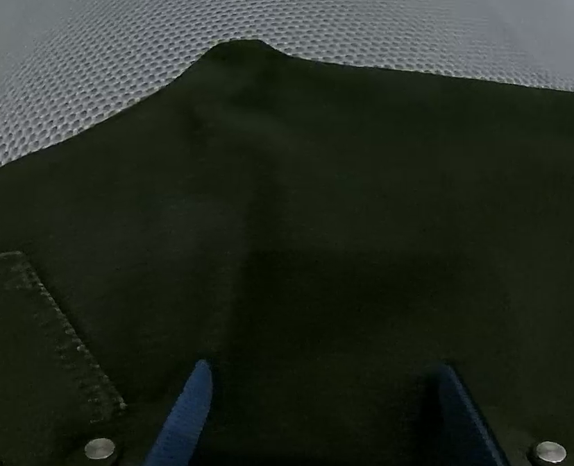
(1) Is the spot at (565, 357) more than 5 centimeters from where the picture was taken? Return a boolean.
Solution: True
(2) From this vantage point, how far off is the spot at (109, 183)? Reply in plain English.
Solution: The spot at (109, 183) has a depth from the camera of 14.5 centimeters.
(3) distance camera the spot at (532, 183)
Reply in plain English.
Solution: Measured from the camera, the spot at (532, 183) is 15.9 centimeters away.
(4) Estimate depth: the spot at (539, 43). Reply in plain English.
Solution: The camera's distance to the spot at (539, 43) comes out to 23.2 centimeters.
